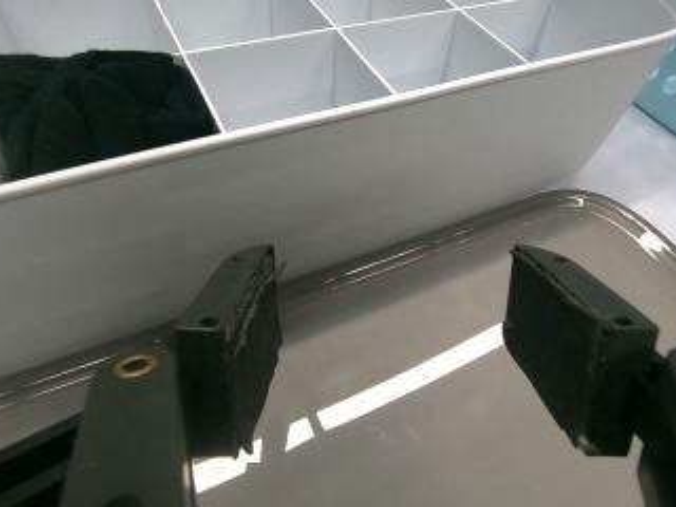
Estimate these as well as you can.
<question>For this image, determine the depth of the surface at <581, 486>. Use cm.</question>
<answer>13.6 cm.</answer>
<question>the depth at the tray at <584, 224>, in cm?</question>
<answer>20.1 cm.</answer>
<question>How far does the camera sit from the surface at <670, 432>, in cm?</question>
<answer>6.0 cm.</answer>
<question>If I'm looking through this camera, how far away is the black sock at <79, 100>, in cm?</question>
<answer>12.6 cm.</answer>
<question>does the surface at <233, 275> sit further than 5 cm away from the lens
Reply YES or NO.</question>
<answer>YES.</answer>
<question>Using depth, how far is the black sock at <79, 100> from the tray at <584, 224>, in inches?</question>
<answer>7.8 in.</answer>
